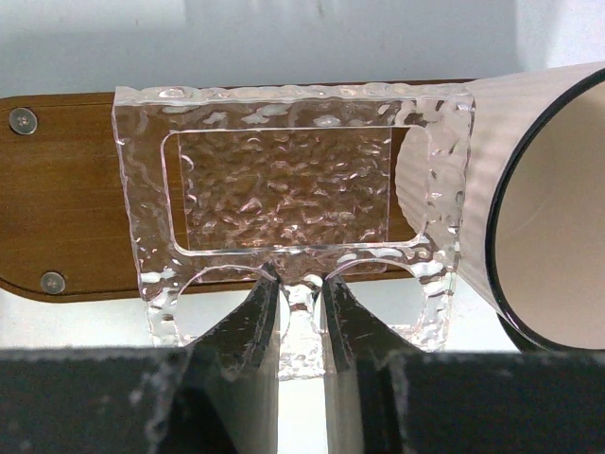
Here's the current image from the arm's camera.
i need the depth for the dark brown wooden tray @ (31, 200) 19.0 centimeters.
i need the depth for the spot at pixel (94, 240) 19.7 centimeters.
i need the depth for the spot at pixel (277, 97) 10.8 centimeters.
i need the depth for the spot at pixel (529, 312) 13.0 centimeters.
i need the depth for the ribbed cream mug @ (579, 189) 16.8 centimeters.
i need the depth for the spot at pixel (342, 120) 11.0 centimeters.
